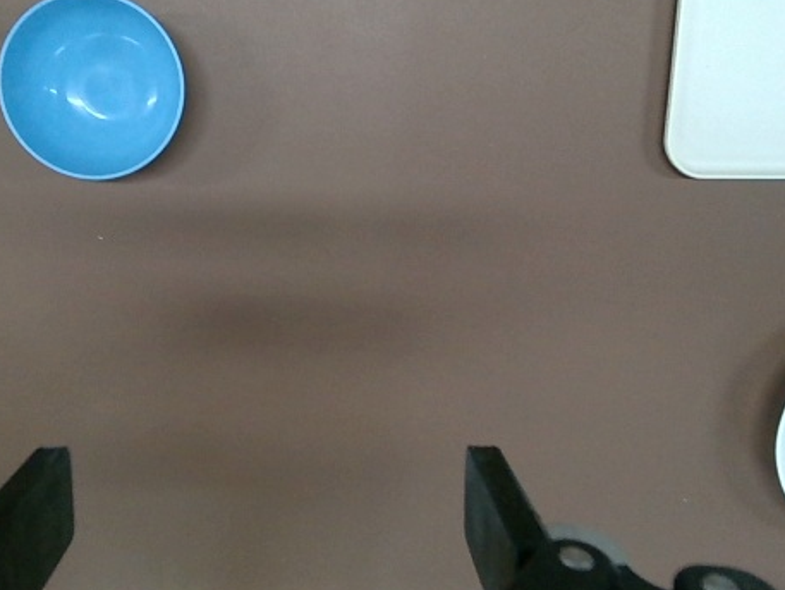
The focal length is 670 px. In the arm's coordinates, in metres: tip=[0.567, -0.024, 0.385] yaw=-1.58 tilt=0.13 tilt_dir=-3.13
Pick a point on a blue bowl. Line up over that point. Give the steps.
Blue bowl: pixel (91, 79)
Where the gripper would land: (298, 183)
Gap right in the picture ≈ -0.159 m
Gap up in the picture ≈ 0.087 m
Picture right, in the arm's axes = (cos(yaw), sin(yaw)) = (cos(-1.58), sin(-1.58)) = (-0.009, -1.000)
Picture up, in the arm's axes = (-sin(yaw), cos(yaw)) = (1.000, -0.009)
Move = gap right × picture right + gap up × picture up = -0.159 × (-0.009, -1.000) + 0.087 × (1.000, -0.009) = (0.088, 0.158) m
New position = tip + move = (0.567, -0.024) + (0.088, 0.158) = (0.655, 0.134) m
Distance to move = √(0.088² + 0.158²) = 0.181 m
Already lined up (within 0.02 m)? 0.181 ≥ 0.02, so no
